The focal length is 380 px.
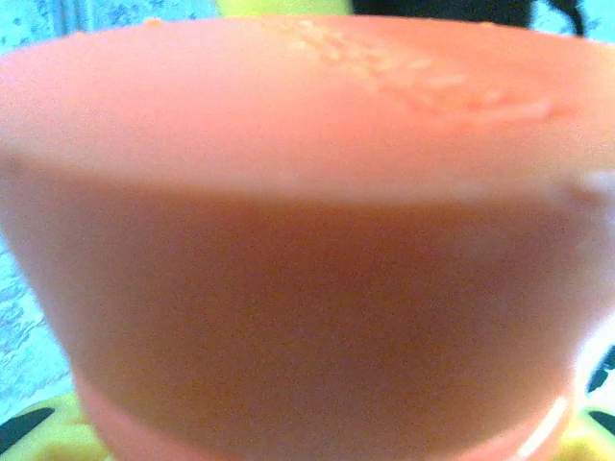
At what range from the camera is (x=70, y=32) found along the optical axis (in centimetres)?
59.6

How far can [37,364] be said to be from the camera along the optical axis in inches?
12.44

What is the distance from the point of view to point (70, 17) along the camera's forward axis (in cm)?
58.2

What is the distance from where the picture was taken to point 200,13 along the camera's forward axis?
1.854 feet

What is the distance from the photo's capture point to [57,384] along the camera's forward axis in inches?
12.25

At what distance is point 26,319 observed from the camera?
1.105 ft
